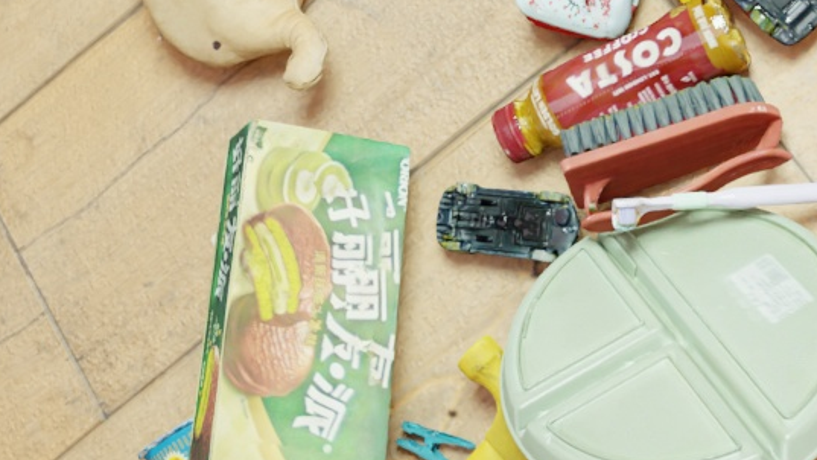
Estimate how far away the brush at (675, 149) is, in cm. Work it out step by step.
Edges: (568, 185), (777, 109)
Real span across the line of sight ≈ 14.4 cm
Apparent span = sqrt((777 - 568)^2 + (185 - 109)^2) = 222 px
Focal length ≈ 1400 px
Depth = focal length * real span / apparent span = 1400 * 14.4 / 222 = 90.8 cm
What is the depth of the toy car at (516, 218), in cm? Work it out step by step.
Edges: (436, 215), (579, 231)
Real span across the line of sight ≈ 9.8 cm
Apparent span = sqrt((579 - 436)^2 + (231 - 215)^2) = 144 px
Depth = focal length * real span / apparent span = 1400 * 9.8 / 144 = 95.3 cm
